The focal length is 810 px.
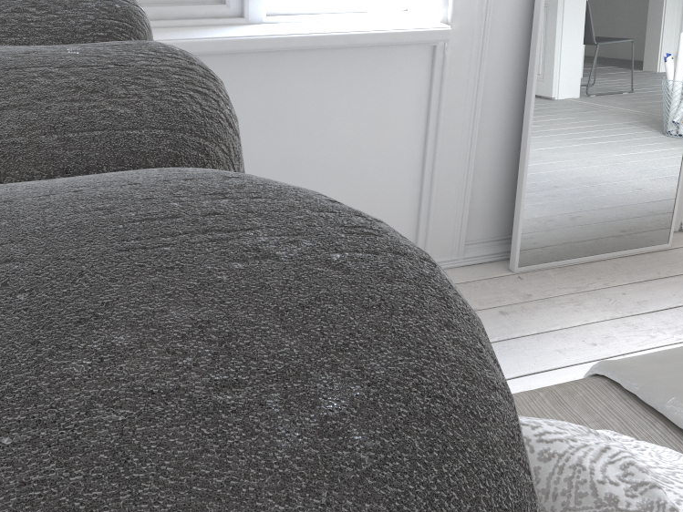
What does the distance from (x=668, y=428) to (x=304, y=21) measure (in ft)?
5.14

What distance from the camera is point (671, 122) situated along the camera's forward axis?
2.79 metres

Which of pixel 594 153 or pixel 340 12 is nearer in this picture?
pixel 340 12

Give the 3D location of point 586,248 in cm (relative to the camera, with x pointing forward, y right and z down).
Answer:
(285, 85, -3)

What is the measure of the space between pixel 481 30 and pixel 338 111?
500 millimetres

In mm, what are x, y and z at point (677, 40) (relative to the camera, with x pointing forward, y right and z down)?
(2679, 1098, -706)

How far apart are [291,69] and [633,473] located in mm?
1720

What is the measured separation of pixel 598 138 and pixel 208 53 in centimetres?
135

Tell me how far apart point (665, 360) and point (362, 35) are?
1279 mm

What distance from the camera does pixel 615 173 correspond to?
2.78m

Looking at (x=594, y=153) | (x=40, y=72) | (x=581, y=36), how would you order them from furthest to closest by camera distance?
(x=594, y=153)
(x=581, y=36)
(x=40, y=72)

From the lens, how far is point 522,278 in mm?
2719

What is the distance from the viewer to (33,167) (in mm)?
225

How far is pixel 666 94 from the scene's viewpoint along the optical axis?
2739 mm

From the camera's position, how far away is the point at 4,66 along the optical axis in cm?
27

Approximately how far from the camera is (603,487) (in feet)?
2.47

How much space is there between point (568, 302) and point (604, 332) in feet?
0.62

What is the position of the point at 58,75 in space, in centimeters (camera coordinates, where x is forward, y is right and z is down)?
(27, -10, -6)

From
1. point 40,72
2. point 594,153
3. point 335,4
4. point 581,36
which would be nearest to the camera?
point 40,72

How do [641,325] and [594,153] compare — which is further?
[594,153]

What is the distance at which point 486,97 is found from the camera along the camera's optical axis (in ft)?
8.45

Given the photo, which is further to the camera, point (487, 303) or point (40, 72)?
point (487, 303)

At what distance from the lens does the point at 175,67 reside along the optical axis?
0.29 m
